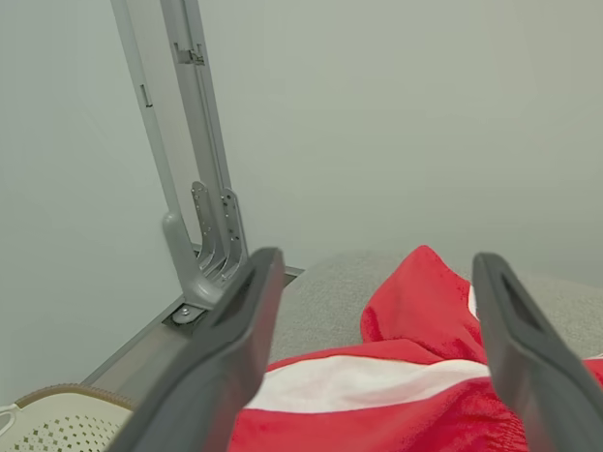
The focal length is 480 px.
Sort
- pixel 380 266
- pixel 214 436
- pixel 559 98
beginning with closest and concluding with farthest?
pixel 214 436, pixel 380 266, pixel 559 98

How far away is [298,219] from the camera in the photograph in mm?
845

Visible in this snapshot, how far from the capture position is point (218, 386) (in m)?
0.075

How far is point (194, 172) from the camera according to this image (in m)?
0.889

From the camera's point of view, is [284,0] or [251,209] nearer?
[284,0]

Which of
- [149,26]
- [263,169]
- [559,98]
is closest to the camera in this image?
[559,98]

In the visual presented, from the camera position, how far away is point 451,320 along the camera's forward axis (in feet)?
0.931

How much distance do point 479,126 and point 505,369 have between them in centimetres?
60.5

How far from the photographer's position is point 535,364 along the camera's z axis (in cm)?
6.9

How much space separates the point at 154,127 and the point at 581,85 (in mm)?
614

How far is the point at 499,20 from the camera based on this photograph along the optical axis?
21.76 inches

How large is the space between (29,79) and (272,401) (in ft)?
1.737

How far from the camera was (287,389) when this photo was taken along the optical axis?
255 millimetres

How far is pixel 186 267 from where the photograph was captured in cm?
89.4

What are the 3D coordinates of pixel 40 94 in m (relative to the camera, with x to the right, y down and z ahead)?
(-0.314, -0.159, 0.610)

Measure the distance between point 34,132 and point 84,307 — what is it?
0.259 m

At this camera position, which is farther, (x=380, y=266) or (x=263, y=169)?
(x=263, y=169)

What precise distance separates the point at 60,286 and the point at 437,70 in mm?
589

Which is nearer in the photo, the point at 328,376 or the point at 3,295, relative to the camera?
the point at 328,376

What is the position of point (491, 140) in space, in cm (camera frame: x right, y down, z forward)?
(25.7, -11.7, 62.3)

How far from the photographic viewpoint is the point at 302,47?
0.689 m

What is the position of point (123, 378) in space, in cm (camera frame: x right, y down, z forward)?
(-30.0, 25.9, 83.1)

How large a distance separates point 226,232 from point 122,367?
293 mm
